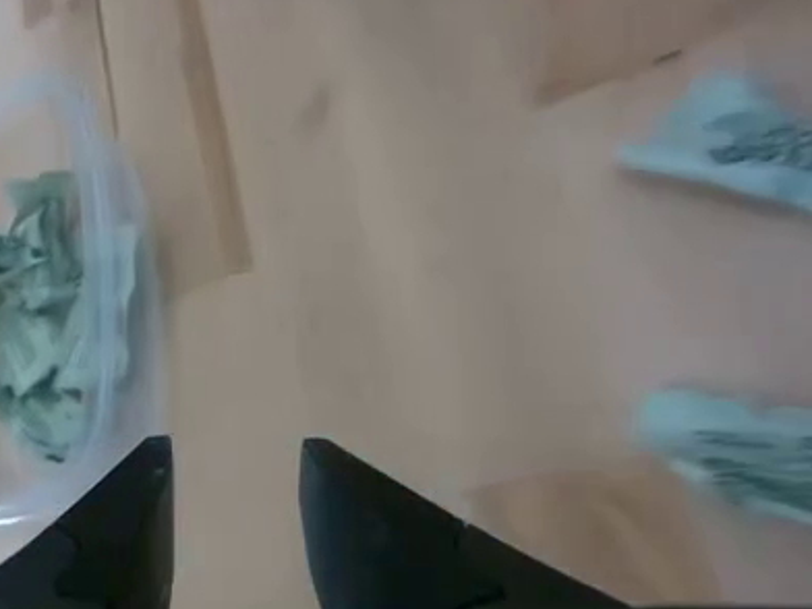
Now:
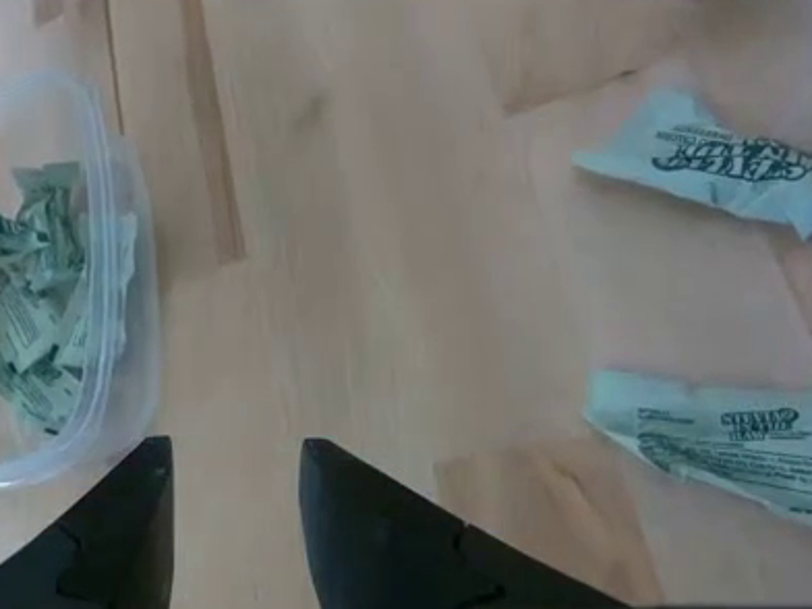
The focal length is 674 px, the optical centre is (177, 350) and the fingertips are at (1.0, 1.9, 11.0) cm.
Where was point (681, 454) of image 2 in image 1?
[752, 483]
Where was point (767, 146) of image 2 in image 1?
out of view
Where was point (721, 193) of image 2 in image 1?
[789, 187]
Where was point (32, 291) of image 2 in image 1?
[28, 309]
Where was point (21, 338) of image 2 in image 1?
[19, 360]
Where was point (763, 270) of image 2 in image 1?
out of view
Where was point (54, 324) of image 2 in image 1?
[53, 344]
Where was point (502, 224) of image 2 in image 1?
[537, 226]
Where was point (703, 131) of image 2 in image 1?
[761, 119]
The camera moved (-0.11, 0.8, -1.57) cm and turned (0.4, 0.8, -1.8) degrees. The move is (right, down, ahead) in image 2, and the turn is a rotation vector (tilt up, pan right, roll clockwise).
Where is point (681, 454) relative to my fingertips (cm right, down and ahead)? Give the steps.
In image 1: (752, 483)
Lens distortion: small
Corrected for the turn = (752, 483) rotated by (-0.4, -0.8, 1.8) degrees = (732, 504)
Parallax in x = 732 - 681 = 51 px
Pixels from centre = 732 - 177 = 555 px
Depth = (focal length * move right - pixels from centre * move ahead) / parallax = (674 * (-0.11) - 555 * (-1.57)) / 51 = (-74.14 - (-871.35)) / 51 = 797.21 / 51 = 15.6 cm
Right of the camera = (x - centre x) * depth / focal length = (681 - 177) * 15.6 / 674 = 11.7 cm
Down from the camera = (y - centre y) * depth / focal length = (454 - 350) * 15.6 / 674 = 2.4 cm
Offset = (right, down, depth) - fingertips = (11.7, 2.4, 15.6) - (1.0, 1.9, 11.0) = (10.7, 0.5, 4.6) cm
Is that point where the fingertips would close? no
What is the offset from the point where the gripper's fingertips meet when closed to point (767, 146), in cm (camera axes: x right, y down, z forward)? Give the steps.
In image 1: out of view, so can't triangulate
Estimated depth: about 15.2 cm
Right of the camera: about 13.5 cm
Down from the camera: about -4.7 cm
Offset = (right, down, depth) - fingertips = (13.5, -4.7, 15.2) - (1.0, 1.9, 11.0) = (12.5, -6.6, 4.2) cm
Is that point where the fingertips would close? no
